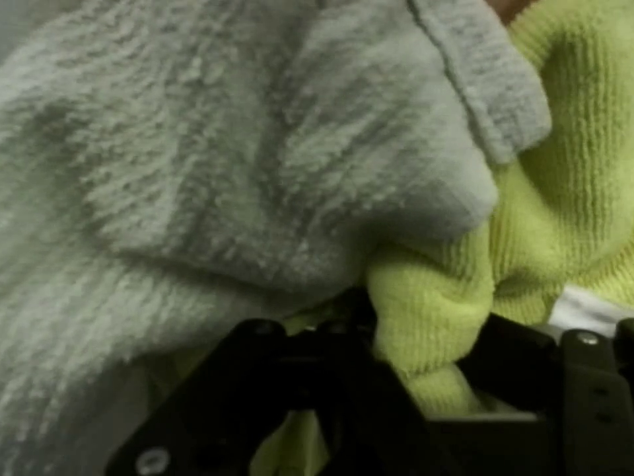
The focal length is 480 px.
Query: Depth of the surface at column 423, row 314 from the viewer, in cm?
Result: 11.2
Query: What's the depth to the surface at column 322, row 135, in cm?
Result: 10.3
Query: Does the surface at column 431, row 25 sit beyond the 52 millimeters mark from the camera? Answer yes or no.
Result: yes
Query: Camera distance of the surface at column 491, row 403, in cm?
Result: 13.2
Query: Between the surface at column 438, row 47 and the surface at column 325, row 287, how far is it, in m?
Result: 0.060
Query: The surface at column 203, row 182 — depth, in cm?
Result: 10.7
